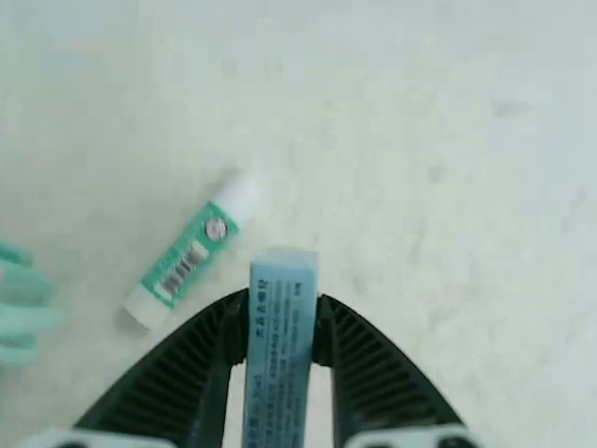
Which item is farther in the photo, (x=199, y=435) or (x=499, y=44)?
(x=499, y=44)

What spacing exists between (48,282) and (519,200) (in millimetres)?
232

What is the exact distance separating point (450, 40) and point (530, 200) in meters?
0.09

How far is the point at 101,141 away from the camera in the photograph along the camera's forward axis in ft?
0.79

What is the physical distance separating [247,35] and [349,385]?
0.21 m

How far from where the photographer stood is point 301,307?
125mm

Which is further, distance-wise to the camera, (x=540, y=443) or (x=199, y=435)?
(x=540, y=443)

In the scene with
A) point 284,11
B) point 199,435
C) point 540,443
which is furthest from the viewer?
point 284,11

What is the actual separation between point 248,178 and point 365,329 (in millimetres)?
134

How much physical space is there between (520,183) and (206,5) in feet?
0.62

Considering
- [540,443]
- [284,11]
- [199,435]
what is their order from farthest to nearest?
[284,11]
[540,443]
[199,435]

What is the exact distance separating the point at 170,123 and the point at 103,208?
5.5 centimetres

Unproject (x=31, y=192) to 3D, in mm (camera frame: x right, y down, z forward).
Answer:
(-134, -16, 236)

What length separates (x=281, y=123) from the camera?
24.1 cm

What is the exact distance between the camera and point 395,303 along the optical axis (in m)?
0.22

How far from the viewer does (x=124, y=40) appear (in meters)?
0.25

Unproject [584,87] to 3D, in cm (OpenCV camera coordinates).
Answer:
(14.7, -7.0, 24.2)

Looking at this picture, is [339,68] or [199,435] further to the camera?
[339,68]

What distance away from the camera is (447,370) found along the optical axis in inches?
8.42

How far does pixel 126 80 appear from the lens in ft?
0.81

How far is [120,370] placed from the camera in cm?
21.7

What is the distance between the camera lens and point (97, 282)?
22.6cm

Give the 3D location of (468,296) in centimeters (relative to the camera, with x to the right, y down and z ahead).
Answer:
(8.1, 3.4, 22.1)
